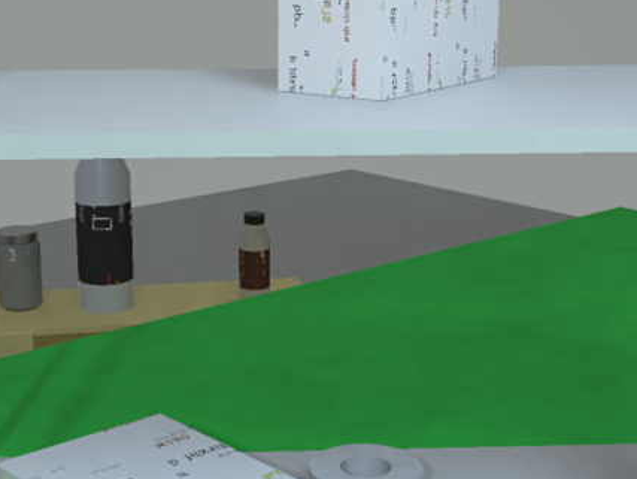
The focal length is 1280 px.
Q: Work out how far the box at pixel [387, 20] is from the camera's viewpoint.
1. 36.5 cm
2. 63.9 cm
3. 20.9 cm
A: 2. 63.9 cm
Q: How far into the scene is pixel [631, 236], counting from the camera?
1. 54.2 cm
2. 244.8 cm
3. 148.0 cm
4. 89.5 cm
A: 3. 148.0 cm
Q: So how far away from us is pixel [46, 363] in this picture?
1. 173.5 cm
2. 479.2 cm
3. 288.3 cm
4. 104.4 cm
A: 4. 104.4 cm
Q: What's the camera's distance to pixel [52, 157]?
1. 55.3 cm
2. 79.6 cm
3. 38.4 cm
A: 1. 55.3 cm
